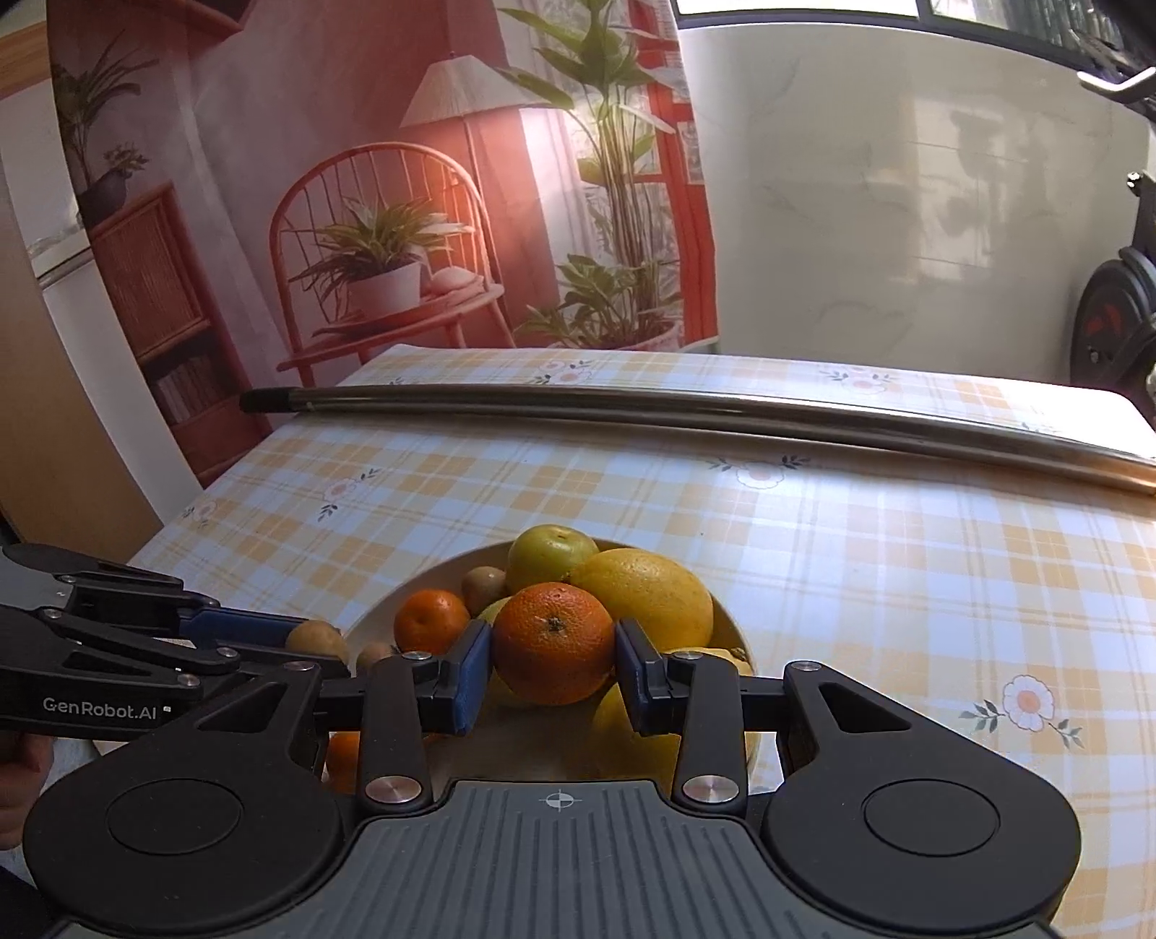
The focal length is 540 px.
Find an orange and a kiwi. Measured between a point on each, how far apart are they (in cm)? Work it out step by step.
Orange: at (553, 641), depth ≈ 13.2 cm
Kiwi: at (317, 641), depth ≈ 18.2 cm
Gap across the image ≈ 8.9 cm
Depth gap = 18.2 - 13.2 = 5.0 cm
Distance = sqrt(gap across the image^2 + depth gap^2) = sqrt(8.9^2 + 5.0^2) = 10.2 cm
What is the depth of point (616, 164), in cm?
92.1
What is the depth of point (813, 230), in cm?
109.7
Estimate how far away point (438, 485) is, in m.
0.393
